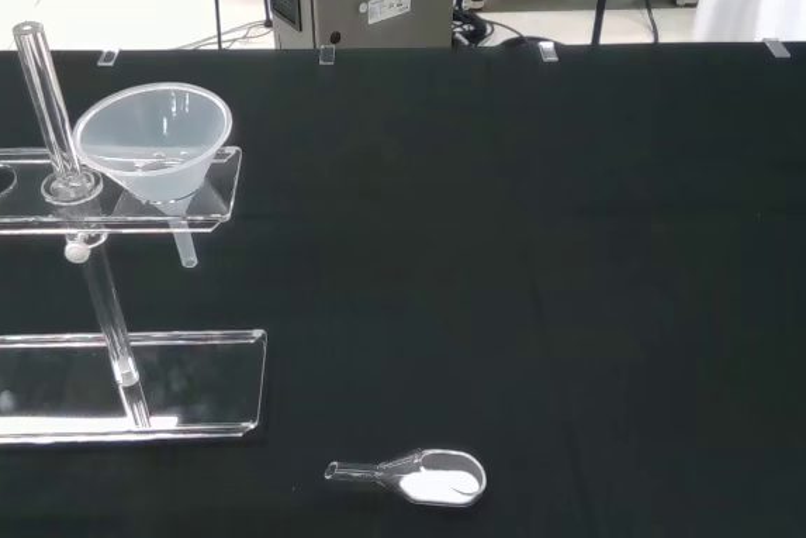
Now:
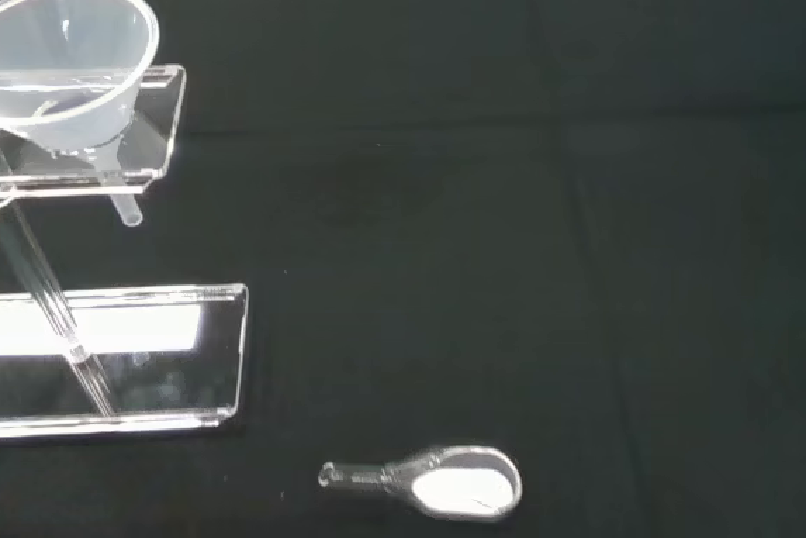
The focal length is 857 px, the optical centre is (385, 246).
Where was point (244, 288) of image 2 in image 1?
[263, 332]
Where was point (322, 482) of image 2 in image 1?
[327, 476]
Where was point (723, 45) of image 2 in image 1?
[654, 160]
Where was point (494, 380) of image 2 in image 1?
[465, 407]
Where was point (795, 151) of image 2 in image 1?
[709, 241]
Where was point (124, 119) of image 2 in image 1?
[198, 182]
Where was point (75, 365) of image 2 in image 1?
[124, 388]
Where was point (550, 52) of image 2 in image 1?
[514, 161]
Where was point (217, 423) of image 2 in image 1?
[241, 434]
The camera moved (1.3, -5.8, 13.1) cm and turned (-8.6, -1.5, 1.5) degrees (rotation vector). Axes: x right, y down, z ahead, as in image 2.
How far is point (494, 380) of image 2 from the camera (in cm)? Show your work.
Same point in image 1: (465, 407)
Lens distortion: small
Corrected for the turn = (465, 407) rotated by (8.6, 1.5, -1.5) degrees = (489, 274)
Parallax in y = 274 - 380 = -106 px
Pixels from centre = 274 - 246 = 28 px
Depth = (focal length × move down - pixels from centre × move ahead) / parallax = (857 × (-5.8) - 28 × 13.1) / (-106) = (-4970.6 - 366.8) / (-106) = -5337.4 / (-106) = 50.4 cm
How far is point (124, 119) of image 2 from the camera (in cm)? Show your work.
Same point in image 1: (198, 182)
Lens distortion: small
Corrected for the turn = (198, 182) rotated by (8.6, 1.5, -1.5) degrees = (214, 56)
Parallax in x = 214 - 124 = 90 px
Pixels from centre = 214 - 385 = -171 px
Depth = (focal length × move right - pixels from centre × move ahead) / parallax = (857 × 1.3 - (-171) × 13.1) / 90 = (1114.1 - (-2240.1)) / 90 = 3354.2 / 90 = 37.3 cm
